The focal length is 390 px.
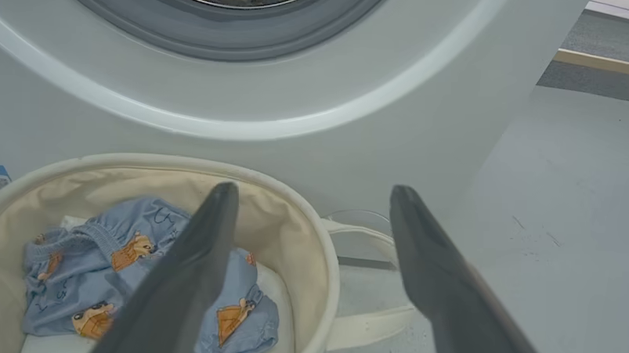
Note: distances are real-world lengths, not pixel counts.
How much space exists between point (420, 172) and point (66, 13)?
1.204 ft

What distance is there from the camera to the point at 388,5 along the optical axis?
0.302 m

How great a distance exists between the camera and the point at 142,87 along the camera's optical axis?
37.2 centimetres

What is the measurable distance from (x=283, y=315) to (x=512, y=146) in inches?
25.54

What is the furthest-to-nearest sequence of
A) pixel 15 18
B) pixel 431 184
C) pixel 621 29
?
pixel 621 29 → pixel 431 184 → pixel 15 18

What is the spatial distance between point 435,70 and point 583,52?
1008 mm

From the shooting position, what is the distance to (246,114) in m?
0.392

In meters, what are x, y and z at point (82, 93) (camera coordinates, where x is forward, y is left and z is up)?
(0.361, 0.219, 0.078)

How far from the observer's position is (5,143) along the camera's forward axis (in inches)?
16.28

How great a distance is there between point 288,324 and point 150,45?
30.2 centimetres

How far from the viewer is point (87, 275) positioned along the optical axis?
1.250ft

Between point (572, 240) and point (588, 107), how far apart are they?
503mm

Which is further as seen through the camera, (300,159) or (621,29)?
(621,29)

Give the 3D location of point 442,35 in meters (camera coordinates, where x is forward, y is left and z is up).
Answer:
(0.313, -0.106, 0.118)

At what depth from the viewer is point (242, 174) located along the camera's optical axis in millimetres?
410

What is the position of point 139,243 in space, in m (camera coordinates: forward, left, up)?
(0.394, 0.175, -0.067)

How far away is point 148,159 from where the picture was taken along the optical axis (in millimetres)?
402

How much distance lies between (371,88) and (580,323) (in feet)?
1.629

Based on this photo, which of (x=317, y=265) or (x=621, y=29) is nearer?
(x=317, y=265)

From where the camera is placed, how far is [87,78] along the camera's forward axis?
362mm

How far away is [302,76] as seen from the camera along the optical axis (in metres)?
0.359

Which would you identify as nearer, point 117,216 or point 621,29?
point 117,216

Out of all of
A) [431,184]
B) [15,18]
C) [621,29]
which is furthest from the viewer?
[621,29]
